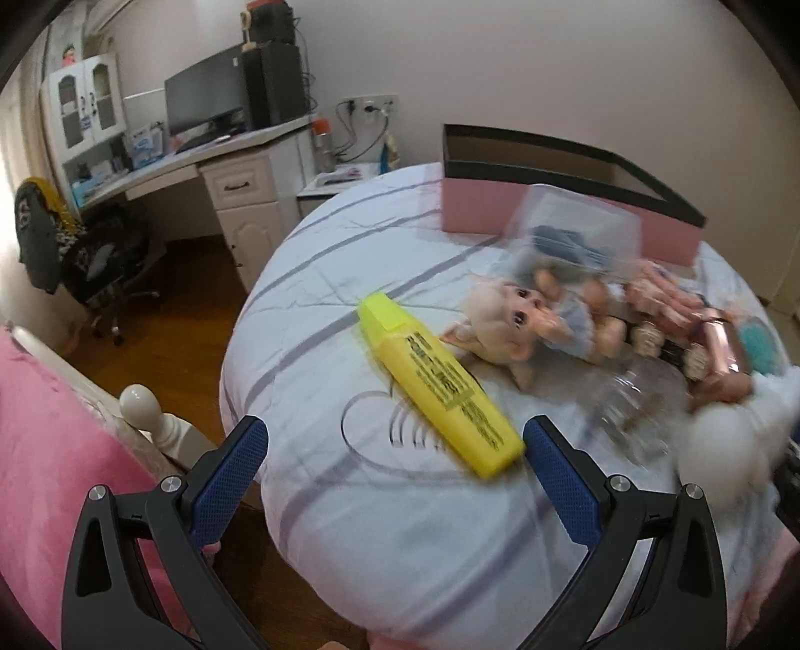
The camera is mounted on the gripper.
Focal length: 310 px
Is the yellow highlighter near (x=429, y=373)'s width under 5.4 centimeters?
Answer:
Yes
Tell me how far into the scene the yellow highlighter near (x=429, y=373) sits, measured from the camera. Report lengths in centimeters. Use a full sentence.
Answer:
By my estimate, the yellow highlighter near (x=429, y=373) is 12.2 centimeters from the camera.
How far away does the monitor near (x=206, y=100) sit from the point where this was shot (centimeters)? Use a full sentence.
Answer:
The distance between the lens and the monitor near (x=206, y=100) is 95.8 centimeters.
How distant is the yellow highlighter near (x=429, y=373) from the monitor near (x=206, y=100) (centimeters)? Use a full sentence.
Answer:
The vector from the monitor near (x=206, y=100) to the yellow highlighter near (x=429, y=373) has a length of 165.0 centimeters.
